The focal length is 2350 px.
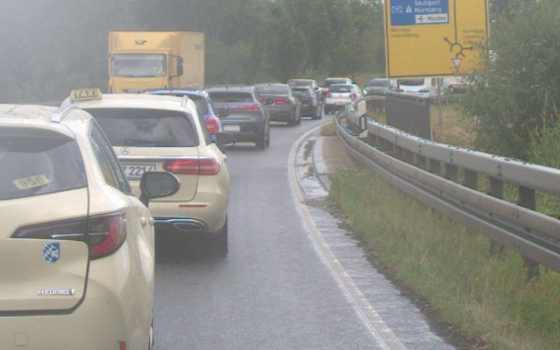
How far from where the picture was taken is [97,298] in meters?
9.75

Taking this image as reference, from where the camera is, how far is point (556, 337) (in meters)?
14.0

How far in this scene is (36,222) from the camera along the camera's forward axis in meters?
9.74

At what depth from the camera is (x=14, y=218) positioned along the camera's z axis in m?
9.72

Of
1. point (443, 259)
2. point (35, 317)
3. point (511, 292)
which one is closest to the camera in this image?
point (35, 317)

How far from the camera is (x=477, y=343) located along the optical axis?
1390 cm

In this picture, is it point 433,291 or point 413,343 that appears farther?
point 433,291

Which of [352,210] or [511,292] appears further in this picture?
[352,210]

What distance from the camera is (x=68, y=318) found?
9.69m

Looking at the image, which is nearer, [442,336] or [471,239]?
[442,336]

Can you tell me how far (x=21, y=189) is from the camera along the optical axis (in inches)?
388

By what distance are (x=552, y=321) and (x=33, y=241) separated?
5675 mm

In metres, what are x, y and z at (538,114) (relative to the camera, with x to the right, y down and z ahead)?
(3.55, -0.82, 32.54)

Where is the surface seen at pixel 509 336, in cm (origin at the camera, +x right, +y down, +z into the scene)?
(133, 93, 1379)

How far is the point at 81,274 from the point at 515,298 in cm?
670

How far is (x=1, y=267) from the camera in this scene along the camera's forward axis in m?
9.67

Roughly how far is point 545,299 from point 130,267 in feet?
23.5

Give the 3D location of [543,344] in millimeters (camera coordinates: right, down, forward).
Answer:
(1487, 948, 13371)

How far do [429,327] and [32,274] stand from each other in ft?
19.8

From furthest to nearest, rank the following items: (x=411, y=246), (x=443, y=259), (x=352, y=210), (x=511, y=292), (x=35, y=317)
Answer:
(x=352, y=210) → (x=411, y=246) → (x=443, y=259) → (x=511, y=292) → (x=35, y=317)

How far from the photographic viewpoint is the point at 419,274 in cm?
1809

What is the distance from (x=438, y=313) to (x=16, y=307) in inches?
263

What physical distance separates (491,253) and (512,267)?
2.23 m
